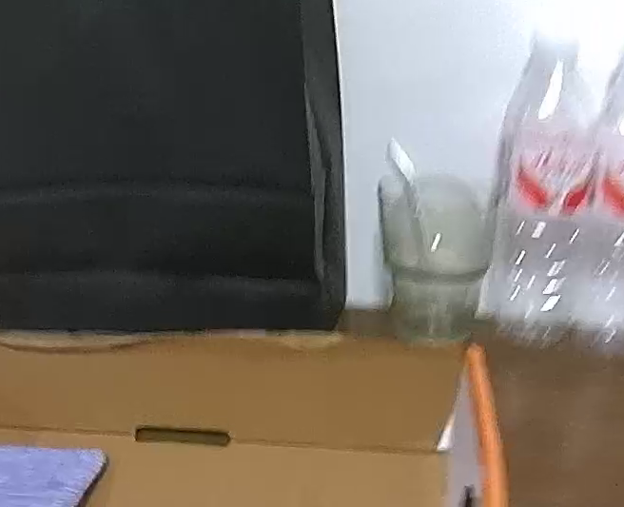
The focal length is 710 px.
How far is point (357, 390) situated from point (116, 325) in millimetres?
207

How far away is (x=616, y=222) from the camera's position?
1.524ft

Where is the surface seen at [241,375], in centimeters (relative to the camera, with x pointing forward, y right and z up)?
(38.6, -3.9, -6.7)

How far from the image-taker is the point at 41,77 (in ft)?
1.47

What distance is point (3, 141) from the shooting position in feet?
1.54

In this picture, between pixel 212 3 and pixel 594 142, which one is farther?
pixel 594 142

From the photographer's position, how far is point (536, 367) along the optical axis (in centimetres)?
48.1

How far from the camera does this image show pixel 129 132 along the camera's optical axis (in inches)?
17.68

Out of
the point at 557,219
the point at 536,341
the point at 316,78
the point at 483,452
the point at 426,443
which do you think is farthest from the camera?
the point at 536,341

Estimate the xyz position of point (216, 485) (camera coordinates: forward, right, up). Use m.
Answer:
(0.369, -0.052, -0.126)

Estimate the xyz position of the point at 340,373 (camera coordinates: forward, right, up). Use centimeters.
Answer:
(37.8, 1.5, -6.4)

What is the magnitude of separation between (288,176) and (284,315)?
9.6cm

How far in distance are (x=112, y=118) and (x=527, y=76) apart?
280mm

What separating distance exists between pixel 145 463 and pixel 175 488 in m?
0.03

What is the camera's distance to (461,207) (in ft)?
1.72

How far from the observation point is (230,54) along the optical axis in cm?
41.4

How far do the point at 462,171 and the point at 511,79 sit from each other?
0.271 ft

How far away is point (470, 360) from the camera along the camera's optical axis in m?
0.35

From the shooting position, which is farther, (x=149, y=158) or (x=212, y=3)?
(x=149, y=158)

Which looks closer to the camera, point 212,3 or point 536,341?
point 212,3

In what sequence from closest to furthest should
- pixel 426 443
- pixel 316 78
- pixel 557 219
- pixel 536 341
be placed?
pixel 426 443
pixel 316 78
pixel 557 219
pixel 536 341

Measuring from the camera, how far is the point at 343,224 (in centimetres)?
55.4

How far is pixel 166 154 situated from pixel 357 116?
0.16 metres
